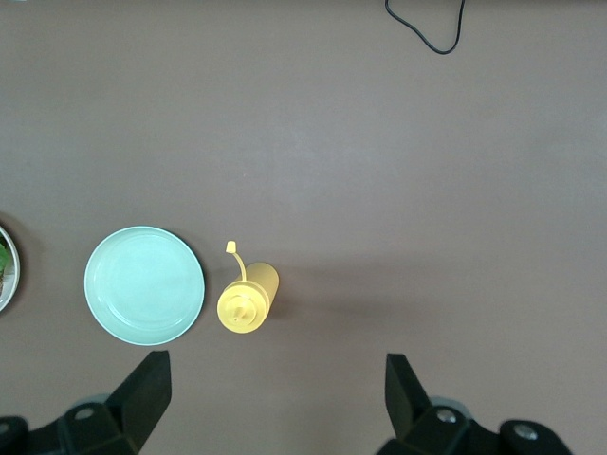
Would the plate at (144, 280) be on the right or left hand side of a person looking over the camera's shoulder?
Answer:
Left.
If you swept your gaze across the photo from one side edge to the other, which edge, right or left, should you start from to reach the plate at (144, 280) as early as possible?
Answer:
Left.
